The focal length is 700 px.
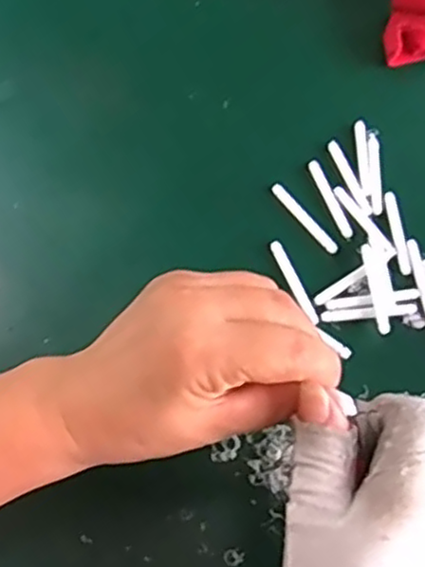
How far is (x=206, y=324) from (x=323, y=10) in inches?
13.96

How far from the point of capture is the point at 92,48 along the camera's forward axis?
506 millimetres

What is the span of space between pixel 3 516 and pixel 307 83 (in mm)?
351

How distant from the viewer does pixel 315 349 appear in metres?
0.294

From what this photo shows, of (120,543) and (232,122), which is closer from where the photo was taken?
(120,543)

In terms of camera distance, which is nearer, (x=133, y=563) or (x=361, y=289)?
(x=133, y=563)

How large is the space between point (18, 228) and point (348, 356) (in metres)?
0.217

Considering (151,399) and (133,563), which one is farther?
(133,563)

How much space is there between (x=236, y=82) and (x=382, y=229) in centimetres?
15.1

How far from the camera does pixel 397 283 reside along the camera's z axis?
0.442 metres

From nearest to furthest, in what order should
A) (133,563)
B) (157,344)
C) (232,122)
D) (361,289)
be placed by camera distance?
(157,344) < (133,563) < (361,289) < (232,122)

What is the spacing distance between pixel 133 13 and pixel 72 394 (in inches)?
13.33

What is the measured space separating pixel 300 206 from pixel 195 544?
0.728 ft

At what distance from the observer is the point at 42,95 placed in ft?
1.584

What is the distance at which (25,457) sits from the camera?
307mm

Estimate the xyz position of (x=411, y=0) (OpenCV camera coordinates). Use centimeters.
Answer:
(14.2, -20.2, 51.7)

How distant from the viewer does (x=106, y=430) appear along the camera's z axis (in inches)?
11.84

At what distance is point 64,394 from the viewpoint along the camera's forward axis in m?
0.308

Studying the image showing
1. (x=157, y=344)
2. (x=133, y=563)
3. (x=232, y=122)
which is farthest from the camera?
(x=232, y=122)

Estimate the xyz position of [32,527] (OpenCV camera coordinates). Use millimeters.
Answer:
(-94, 128, 358)

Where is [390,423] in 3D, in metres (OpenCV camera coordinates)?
(0.074, 0.059, 0.295)

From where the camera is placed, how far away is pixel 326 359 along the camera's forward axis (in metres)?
0.299

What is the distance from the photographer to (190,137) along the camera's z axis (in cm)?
47.7
